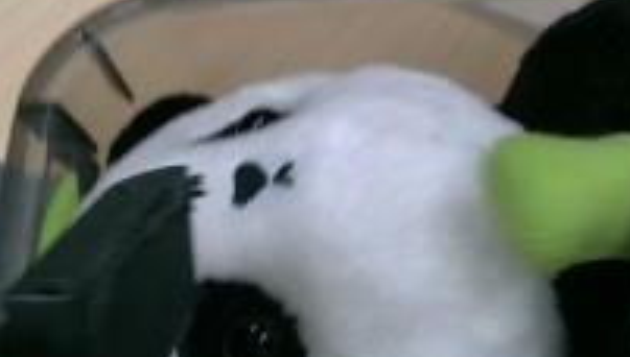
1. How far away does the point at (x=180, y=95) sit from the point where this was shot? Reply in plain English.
I'd estimate 19.4 cm.
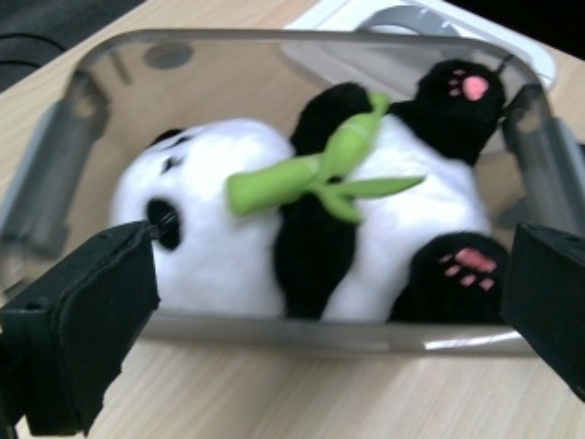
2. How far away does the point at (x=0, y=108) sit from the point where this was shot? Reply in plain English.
I'd estimate 36.8 cm.
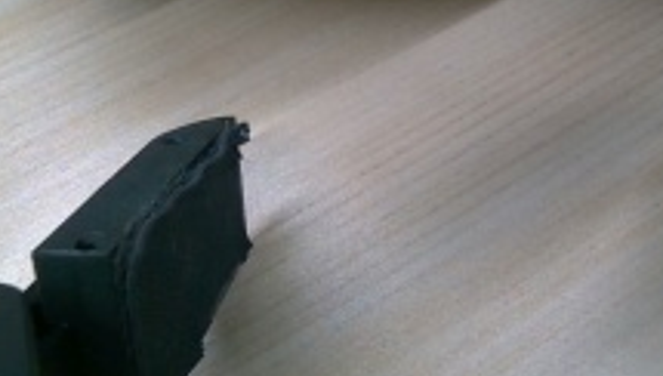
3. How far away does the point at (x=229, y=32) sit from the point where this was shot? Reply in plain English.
I'd estimate 12.8 cm.
